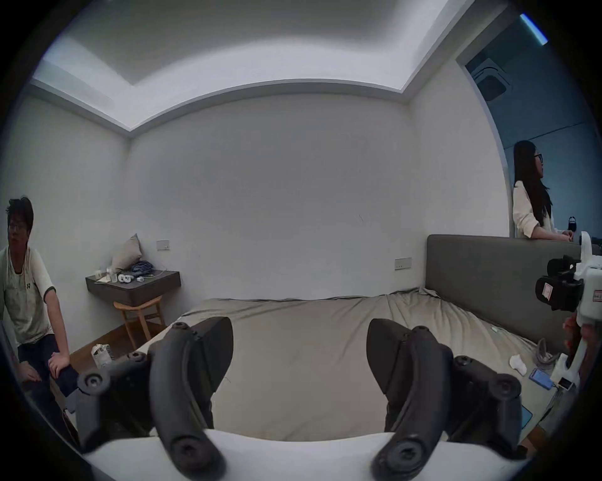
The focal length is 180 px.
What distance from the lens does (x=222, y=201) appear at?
4.428 feet

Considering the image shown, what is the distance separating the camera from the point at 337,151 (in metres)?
1.321

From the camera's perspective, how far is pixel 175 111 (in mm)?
1183

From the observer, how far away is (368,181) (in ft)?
4.376

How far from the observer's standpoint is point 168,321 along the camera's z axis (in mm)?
1410

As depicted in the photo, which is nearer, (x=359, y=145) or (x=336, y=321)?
(x=336, y=321)

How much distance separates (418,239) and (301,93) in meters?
1.705

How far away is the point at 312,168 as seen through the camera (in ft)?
4.367

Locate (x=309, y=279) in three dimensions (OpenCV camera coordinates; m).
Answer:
(0.066, 0.304, 1.382)

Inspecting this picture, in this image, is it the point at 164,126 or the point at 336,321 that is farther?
the point at 164,126

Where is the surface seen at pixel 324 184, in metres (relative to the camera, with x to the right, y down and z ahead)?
(0.180, -0.440, 1.339)

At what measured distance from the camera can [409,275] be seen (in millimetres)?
1377

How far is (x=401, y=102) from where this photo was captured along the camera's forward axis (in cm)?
126.7

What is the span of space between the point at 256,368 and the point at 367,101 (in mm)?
2149

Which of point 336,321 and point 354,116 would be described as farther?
point 354,116

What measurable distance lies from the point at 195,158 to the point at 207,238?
2.467 feet

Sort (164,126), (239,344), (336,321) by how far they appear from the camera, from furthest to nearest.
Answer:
1. (164,126)
2. (336,321)
3. (239,344)

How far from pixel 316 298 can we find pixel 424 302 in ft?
2.810

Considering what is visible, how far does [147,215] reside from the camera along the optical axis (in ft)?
4.443

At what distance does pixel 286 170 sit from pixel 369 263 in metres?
1.000

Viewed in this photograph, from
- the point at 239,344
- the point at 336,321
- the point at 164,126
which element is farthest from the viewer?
the point at 164,126

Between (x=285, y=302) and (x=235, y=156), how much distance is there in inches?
50.08

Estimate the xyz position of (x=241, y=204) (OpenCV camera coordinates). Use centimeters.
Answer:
(-47.5, -29.0, 135.1)
